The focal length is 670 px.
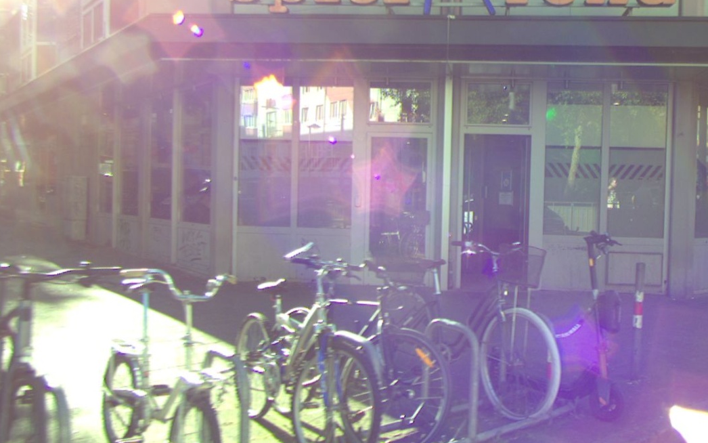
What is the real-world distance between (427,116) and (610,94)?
3172mm

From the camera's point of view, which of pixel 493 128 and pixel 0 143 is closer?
pixel 493 128

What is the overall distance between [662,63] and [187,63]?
6469mm

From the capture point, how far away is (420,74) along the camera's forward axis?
9561 mm

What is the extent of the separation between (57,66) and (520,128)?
29.5ft

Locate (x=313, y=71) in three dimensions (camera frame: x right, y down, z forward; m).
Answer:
(-0.57, -2.08, 9.75)

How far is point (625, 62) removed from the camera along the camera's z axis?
27.4ft

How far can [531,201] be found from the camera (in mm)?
9461

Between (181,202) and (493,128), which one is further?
(181,202)

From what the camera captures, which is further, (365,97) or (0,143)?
(0,143)

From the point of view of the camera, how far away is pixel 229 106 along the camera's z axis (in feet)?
33.1

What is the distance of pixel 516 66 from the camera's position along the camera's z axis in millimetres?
9013

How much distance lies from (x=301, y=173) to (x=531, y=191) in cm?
336

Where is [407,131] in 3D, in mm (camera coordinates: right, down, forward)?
(796, -1269, 9709)

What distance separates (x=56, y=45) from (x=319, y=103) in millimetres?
11256

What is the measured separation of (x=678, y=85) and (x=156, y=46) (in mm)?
7252

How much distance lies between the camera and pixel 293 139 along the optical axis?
9.98 metres

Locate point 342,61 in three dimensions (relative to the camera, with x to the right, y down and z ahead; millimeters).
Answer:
(-125, -2058, 8988)

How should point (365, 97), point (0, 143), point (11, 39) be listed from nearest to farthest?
point (365, 97), point (11, 39), point (0, 143)

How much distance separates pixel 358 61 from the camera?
905cm

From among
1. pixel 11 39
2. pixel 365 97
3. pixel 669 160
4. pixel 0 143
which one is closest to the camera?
pixel 669 160

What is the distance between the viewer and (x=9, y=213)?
2401cm

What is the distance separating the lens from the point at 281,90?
11.3 metres
